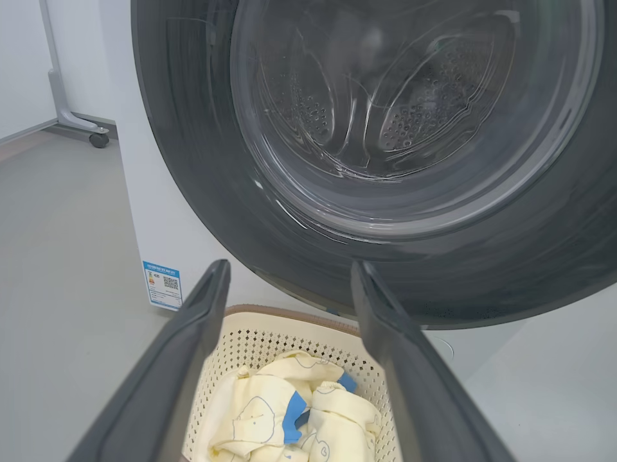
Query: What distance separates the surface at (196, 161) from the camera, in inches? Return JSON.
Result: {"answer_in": 13.7}
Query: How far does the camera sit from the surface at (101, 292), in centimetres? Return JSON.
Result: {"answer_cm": 59.3}
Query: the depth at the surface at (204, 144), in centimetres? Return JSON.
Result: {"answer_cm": 33.8}
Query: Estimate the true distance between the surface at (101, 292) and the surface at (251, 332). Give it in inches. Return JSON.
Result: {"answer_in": 13.2}
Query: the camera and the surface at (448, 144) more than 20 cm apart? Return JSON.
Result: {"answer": true}
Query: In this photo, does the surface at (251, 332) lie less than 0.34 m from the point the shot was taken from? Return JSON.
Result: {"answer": false}
